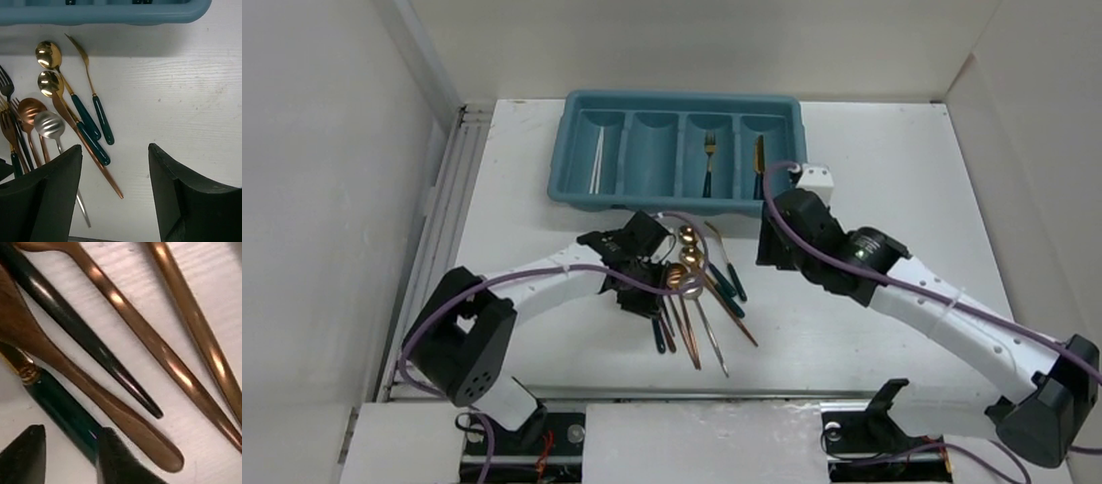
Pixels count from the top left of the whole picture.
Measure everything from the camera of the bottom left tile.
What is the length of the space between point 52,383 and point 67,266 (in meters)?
0.044

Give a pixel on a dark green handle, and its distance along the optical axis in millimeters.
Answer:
(65, 413), 167 millimeters

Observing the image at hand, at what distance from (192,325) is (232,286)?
0.021 m

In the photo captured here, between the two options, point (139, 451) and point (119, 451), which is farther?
point (139, 451)

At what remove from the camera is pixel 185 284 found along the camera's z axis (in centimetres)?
15.4

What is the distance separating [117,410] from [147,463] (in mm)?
40

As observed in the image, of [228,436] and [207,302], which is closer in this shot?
[207,302]

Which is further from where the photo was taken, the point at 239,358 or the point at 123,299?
the point at 239,358

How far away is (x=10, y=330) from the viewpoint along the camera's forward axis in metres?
0.138

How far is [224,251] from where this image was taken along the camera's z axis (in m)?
0.156

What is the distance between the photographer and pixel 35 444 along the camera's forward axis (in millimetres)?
125

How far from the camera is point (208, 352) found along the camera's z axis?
17.2cm

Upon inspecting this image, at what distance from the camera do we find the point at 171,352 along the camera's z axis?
168 millimetres

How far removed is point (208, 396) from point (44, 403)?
0.071 meters

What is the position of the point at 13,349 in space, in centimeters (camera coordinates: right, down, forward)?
(-3.7, -0.5, 14.6)

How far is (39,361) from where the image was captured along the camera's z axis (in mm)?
154

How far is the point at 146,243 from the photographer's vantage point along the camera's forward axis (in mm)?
143

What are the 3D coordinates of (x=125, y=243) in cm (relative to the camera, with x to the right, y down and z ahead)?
(0.1, -3.9, 14.3)
